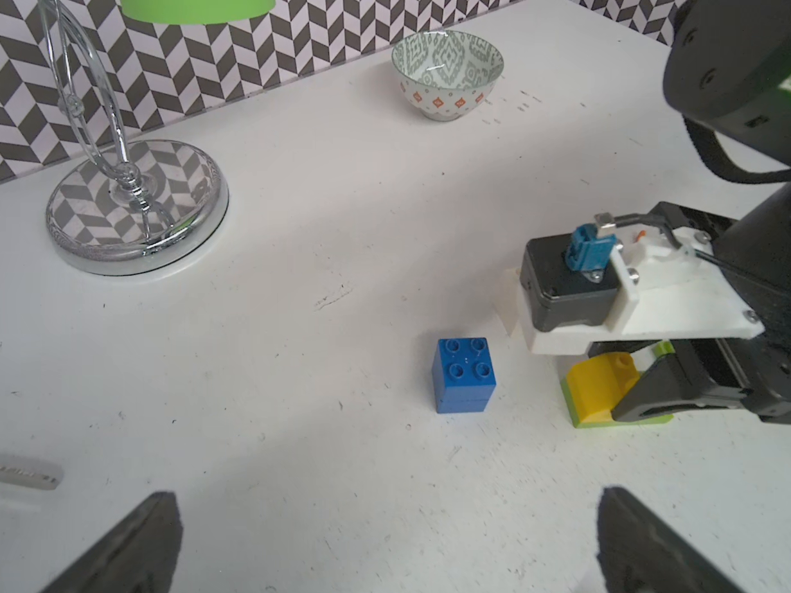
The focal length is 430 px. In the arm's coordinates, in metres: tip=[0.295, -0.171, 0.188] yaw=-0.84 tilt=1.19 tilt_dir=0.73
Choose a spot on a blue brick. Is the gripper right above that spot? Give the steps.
Blue brick: at (464, 377)
Going straight down, the gripper lands at: (361, 588)
Error right in the image ≈ 0.062 m
Error up in the image ≈ 0.092 m
Image right, in the arm's axes = (cos(yaw), sin(yaw)) = (cos(-0.84), sin(-0.84)) = (0.667, -0.745)
Image up, in the arm's axes = (-sin(yaw), cos(yaw)) = (0.745, 0.667)
Move = error right × image right + error up × image up = 0.062 × (0.667, -0.745) + 0.092 × (0.745, 0.667) = (0.110, 0.015) m
Target = tip + move = (0.295, -0.171) + (0.110, 0.015) = (0.405, -0.156) m
Length of the move = √(0.110² + 0.015²) = 0.111 m
Lined up (within 0.02 m)? 0.111 ≥ 0.02, so no
